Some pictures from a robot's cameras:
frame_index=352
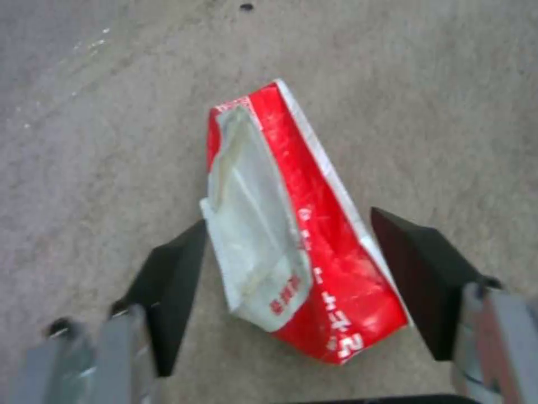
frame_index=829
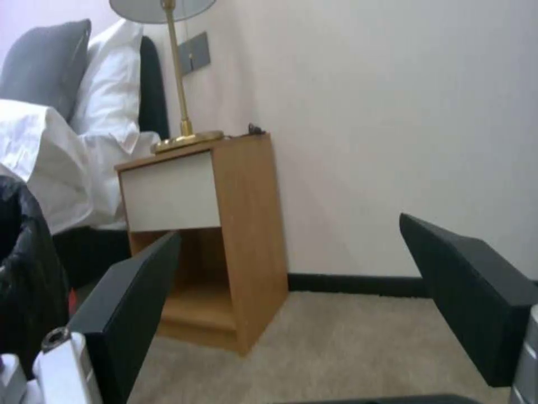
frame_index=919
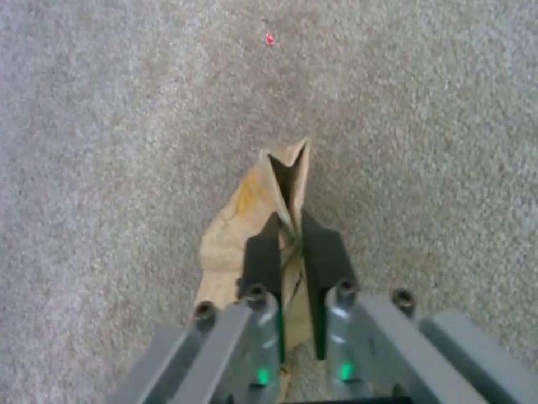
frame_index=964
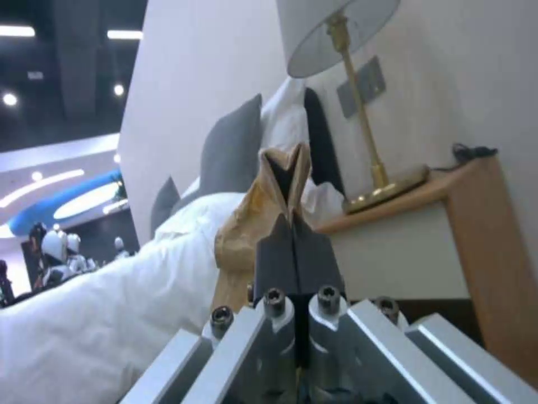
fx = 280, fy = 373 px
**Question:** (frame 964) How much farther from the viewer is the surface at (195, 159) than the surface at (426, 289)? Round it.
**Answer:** 62 inches.

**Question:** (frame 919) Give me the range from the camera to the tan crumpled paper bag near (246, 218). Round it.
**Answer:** Around 6 inches.

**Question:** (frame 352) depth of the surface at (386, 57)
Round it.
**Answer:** 9 inches from the camera.

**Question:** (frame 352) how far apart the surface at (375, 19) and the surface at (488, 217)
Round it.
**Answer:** My estimate is 6 inches.

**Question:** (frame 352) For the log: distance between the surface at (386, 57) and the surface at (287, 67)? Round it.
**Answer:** Close to 3 inches.

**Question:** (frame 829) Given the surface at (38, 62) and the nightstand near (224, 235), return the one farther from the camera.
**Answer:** That's the surface at (38, 62).

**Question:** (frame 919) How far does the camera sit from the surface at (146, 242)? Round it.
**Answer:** 7 inches from the camera.

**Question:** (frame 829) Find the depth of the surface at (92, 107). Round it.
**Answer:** Depth: 39 inches.

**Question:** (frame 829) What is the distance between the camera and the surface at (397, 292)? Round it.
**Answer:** Somewhere near 33 inches.

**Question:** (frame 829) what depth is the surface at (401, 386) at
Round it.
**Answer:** It's roughly 22 inches from the lens.

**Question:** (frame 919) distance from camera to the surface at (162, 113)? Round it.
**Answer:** Close to 7 inches.

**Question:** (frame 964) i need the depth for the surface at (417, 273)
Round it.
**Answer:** I'd say 22 inches.

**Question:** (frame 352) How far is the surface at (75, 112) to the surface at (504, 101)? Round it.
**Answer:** Approximately 14 inches.

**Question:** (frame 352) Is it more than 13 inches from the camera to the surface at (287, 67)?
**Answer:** no

